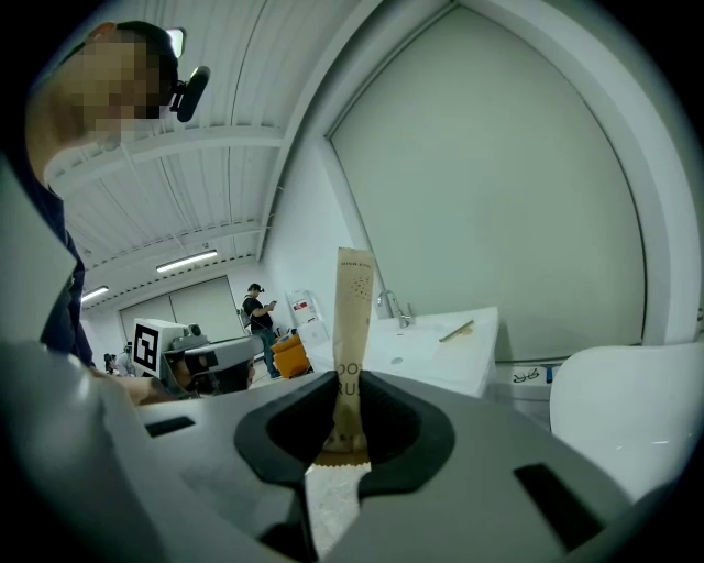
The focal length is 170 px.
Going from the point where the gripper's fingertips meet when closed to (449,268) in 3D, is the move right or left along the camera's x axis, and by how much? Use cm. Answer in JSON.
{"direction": "right", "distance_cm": 55.7}

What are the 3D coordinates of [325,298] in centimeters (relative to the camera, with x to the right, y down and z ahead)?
(-30.3, 16.4, 182.5)

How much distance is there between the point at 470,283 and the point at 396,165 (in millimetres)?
844

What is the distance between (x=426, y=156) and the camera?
30.12 inches

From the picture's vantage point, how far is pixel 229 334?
3652mm

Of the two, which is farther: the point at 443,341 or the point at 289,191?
the point at 289,191

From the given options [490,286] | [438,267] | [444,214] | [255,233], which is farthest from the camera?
[255,233]

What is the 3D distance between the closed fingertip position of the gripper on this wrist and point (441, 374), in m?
0.509

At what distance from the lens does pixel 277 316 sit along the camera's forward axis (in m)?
4.075

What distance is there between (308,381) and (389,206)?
116.1 cm

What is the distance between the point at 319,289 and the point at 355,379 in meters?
1.812

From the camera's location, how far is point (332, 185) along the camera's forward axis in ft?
3.971

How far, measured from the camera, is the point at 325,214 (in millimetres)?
1389

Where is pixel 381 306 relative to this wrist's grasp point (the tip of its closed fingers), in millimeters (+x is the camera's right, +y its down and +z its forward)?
(216, 110, 1085)

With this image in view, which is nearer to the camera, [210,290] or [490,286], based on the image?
[490,286]

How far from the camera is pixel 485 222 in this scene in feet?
2.157

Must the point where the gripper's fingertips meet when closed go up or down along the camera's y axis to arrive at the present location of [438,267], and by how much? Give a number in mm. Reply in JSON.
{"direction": "up", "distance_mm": 148}

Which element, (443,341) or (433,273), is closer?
(443,341)

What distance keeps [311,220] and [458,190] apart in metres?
1.313

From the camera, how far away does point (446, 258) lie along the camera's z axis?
2.848ft

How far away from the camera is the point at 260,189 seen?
2049 mm

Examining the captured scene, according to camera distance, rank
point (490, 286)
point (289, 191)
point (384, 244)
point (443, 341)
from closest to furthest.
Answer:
point (443, 341) → point (490, 286) → point (384, 244) → point (289, 191)

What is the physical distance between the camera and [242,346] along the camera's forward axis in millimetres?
187

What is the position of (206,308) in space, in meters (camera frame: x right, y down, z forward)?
(-3.800, 0.640, 3.496)

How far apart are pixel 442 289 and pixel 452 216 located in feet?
1.396

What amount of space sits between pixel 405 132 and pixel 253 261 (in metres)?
4.622

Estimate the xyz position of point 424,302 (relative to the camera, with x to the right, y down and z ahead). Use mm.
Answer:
(475, 127, 1050)
